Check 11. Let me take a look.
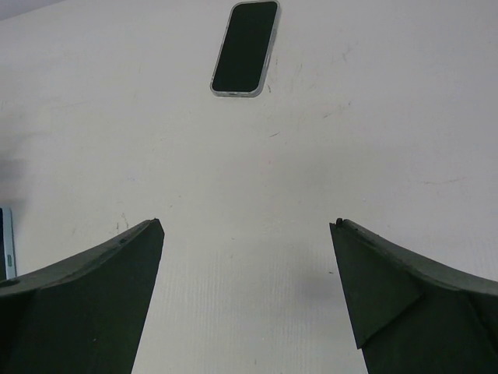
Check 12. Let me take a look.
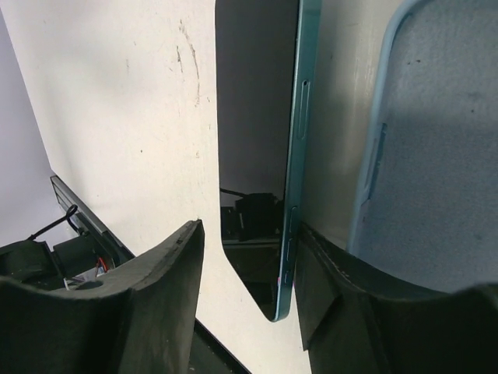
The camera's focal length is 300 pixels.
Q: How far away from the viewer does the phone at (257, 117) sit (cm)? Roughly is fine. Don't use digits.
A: thirteen centimetres
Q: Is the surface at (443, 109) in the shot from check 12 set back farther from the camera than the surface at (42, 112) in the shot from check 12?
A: no
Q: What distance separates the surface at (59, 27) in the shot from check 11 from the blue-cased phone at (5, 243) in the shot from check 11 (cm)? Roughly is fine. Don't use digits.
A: forty-three centimetres
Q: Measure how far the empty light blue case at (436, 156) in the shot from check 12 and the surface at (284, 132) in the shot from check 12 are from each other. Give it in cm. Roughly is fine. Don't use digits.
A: five centimetres
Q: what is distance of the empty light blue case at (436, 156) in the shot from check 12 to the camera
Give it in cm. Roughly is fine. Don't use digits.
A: nine centimetres
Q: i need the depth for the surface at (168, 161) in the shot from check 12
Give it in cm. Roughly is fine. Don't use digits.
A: twenty-three centimetres
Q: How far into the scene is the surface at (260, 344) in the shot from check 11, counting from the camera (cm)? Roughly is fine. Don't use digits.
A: thirty-one centimetres
